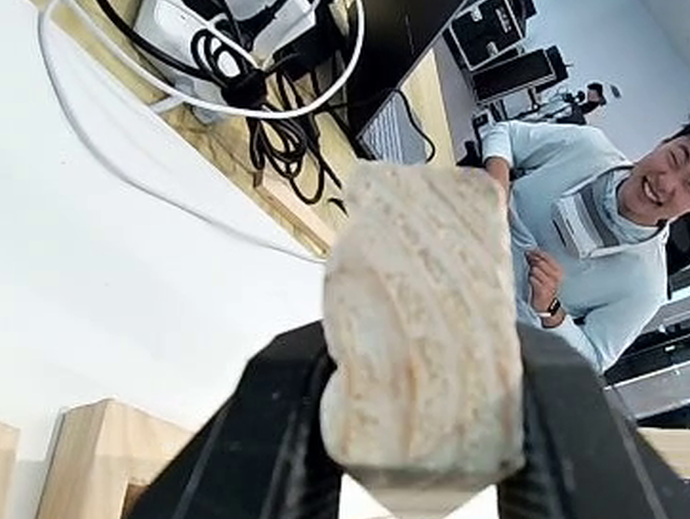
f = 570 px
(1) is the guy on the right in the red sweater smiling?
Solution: Yes, but his sweater is light blue.
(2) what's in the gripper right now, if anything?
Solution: The gripper is holding a roughly rectangular, pale beige and white block with a streaky, stone-like surface.
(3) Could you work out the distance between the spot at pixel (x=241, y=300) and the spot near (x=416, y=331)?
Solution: About 36.2 cm apart.
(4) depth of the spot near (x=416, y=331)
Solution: 6.9 cm, roughly.
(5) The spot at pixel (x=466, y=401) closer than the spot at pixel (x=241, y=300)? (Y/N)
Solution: Y.
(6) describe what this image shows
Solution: A wrist-camera view of a black gripper over a white surface, with tangled black and white cables at the top, pale wooden pieces near the edges, and a smiling person on the right in a room with equipment behind them.
